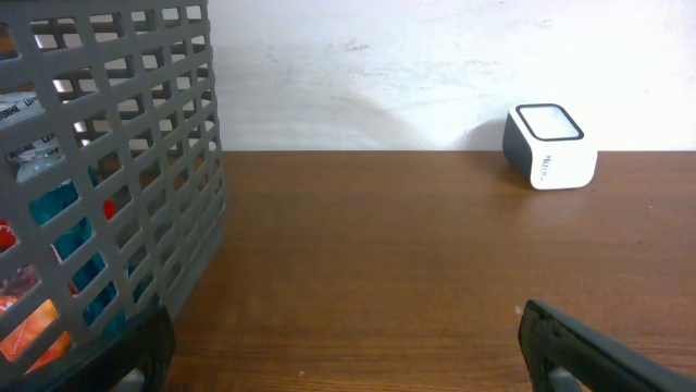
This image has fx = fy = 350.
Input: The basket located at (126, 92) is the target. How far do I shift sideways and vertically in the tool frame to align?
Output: 12.1 centimetres left / 4.0 centimetres up
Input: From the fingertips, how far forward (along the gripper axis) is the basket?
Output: 12.7 centimetres
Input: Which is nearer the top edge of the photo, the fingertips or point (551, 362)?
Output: the fingertips
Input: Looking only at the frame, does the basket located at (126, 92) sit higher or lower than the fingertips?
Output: higher
